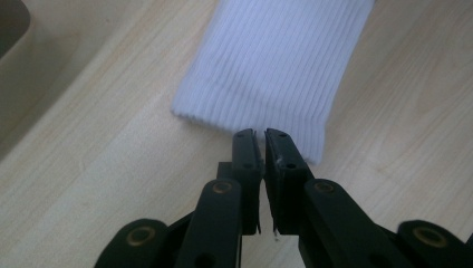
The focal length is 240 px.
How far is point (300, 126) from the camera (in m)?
0.11
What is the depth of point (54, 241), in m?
0.12
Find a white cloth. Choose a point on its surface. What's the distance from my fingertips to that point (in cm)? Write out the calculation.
Where the fingertips would meet: pixel (257, 150), depth ≈ 11.4 cm
White cloth: pixel (260, 83), depth ≈ 11.3 cm
Ahead = object depth − fingertip depth = 11.3 − 11.4 = -0.1 cm
Right of the fingertips ≈ 0.2 cm
Down from the fingertips ≈ -3.1 cm
Distance = √(ahead² + right² + down²) = √((-0.1)² + 0.2² + (-3.1)²) = 3.1 cm
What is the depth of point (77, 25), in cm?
12.1
